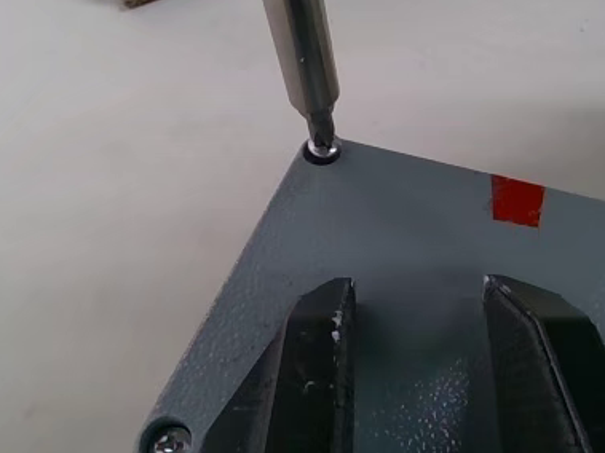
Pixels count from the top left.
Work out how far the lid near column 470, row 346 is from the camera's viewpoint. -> 0.097 m
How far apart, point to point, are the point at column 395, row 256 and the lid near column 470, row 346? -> 0.021 m
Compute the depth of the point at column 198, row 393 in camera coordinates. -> 0.097 m
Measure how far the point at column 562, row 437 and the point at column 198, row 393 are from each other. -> 0.055 m
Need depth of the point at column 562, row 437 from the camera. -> 0.062 m
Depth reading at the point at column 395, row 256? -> 0.109 m
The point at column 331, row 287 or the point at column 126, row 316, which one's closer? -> The point at column 331, row 287
